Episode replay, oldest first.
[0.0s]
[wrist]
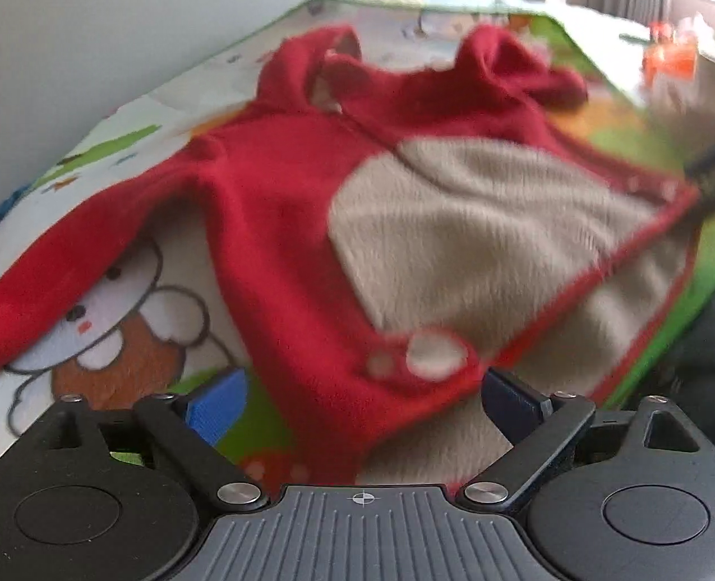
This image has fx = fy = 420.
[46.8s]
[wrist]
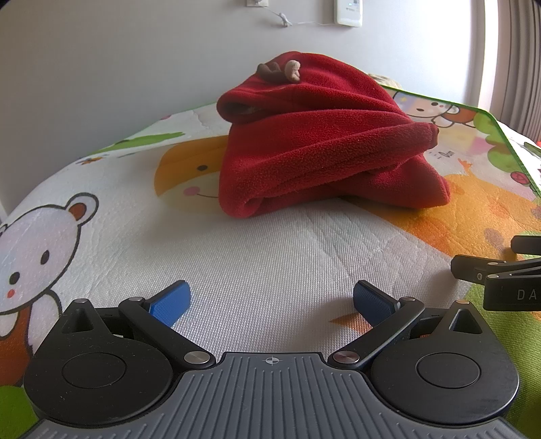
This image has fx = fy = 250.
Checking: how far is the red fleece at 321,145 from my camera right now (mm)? Roughly 149 mm
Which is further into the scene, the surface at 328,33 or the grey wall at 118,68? The surface at 328,33
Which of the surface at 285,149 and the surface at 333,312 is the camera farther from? The surface at 285,149
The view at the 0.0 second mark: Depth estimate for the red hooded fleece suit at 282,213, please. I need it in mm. Roughly 301 mm
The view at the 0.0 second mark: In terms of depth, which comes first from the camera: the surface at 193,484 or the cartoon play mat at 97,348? The surface at 193,484
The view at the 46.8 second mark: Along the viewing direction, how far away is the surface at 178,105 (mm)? Roughly 900 mm
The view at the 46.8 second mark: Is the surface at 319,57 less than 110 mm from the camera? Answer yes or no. No
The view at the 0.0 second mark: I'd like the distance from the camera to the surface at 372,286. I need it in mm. Roughly 246 mm
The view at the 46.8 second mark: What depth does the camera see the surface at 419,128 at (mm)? Roughly 140 mm
